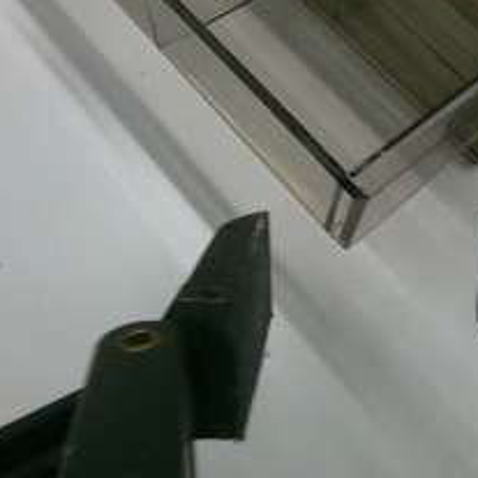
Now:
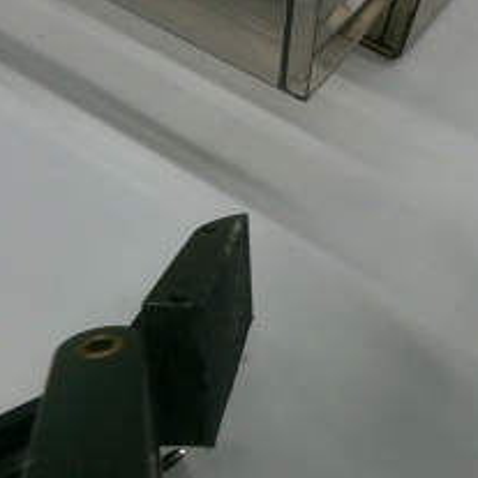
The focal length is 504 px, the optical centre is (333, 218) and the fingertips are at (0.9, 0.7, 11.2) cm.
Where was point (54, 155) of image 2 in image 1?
[121, 211]
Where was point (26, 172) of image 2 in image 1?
[94, 224]
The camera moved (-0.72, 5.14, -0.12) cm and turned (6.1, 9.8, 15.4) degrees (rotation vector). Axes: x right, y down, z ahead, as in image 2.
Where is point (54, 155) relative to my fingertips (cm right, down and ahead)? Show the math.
Same point in image 1: (121, 211)
Lens distortion: small
Without the rotation = (121, 211) rotated by (-6.1, -9.8, -15.4) degrees = (23, 341)
Parallax in y = 341 - 155 = 186 px
Pixels from centre = 341 - 218 = 123 px
Depth = (focal length * move down - pixels from centre * move ahead) / parallax = (504 * 5.14 - 123 * (-0.12)) / 186 = (2590.56 - (-14.76)) / 186 = 2605.32 / 186 = 14.0 cm
Right of the camera = (x - centre x) * depth / focal length = (54 - 333) * 14.0 / 504 = -7.8 cm
Down from the camera = (y - centre y) * depth / focal length = (155 - 218) * 14.0 / 504 = -1.8 cm
From the fingertips = (right, down, depth) - fingertips = (-7.8, -1.8, 14.0) - (0.9, 0.7, 11.2) = (-8.7, -2.5, 2.8) cm
Between the fingers? no
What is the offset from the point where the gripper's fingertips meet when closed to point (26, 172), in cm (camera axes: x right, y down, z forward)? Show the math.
Same point in image 1: (94, 224)
Lens distortion: small
Without the rotation = (94, 224) rotated by (-6.1, -9.8, -15.4) degrees = (-6, 364)
Parallax in y = 364 - 172 = 192 px
Pixels from centre = 364 - 218 = 146 px
Depth = (focal length * move down - pixels from centre * move ahead) / parallax = (504 * 5.14 - 146 * (-0.12)) / 192 = (2590.56 - (-17.52)) / 192 = 2608.08 / 192 = 13.6 cm
Right of the camera = (x - centre x) * depth / focal length = (26 - 333) * 13.6 / 504 = -8.3 cm
Down from the camera = (y - centre y) * depth / focal length = (172 - 218) * 13.6 / 504 = -1.2 cm
From the fingertips = (right, down, depth) - fingertips = (-8.3, -1.2, 13.6) - (0.9, 0.7, 11.2) = (-9.2, -1.9, 2.4) cm
Between the fingers? no
